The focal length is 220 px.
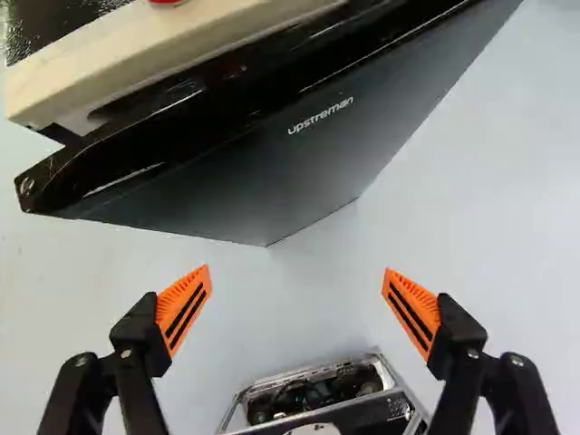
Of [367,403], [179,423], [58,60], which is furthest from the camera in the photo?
[179,423]

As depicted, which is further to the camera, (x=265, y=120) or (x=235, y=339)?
(x=235, y=339)

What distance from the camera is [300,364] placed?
34.18 inches

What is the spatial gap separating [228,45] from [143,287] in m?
1.08

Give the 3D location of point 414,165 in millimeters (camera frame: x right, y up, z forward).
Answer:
(516, 276, 964)

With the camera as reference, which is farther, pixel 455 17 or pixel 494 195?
pixel 494 195

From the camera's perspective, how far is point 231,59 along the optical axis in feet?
0.57

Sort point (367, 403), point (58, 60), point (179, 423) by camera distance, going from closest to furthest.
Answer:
point (58, 60), point (367, 403), point (179, 423)

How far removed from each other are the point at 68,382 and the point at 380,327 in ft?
3.13

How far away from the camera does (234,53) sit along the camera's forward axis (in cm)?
17.5

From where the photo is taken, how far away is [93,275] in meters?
0.96

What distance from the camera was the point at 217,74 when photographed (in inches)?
6.57

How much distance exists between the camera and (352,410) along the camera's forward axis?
21.02 inches

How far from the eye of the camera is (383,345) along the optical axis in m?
0.86

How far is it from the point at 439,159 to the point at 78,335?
5.860 ft

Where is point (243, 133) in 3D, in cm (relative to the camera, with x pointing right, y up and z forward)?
(-4.6, 7.8, 18.0)

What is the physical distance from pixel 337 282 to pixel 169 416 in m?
0.87

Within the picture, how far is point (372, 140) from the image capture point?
1.182 ft

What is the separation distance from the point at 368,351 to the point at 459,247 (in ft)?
1.87

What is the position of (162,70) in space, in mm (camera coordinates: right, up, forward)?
(-112, 128, 174)

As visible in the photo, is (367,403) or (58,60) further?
(367,403)

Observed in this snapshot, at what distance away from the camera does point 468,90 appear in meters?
0.99

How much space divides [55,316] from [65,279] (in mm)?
171
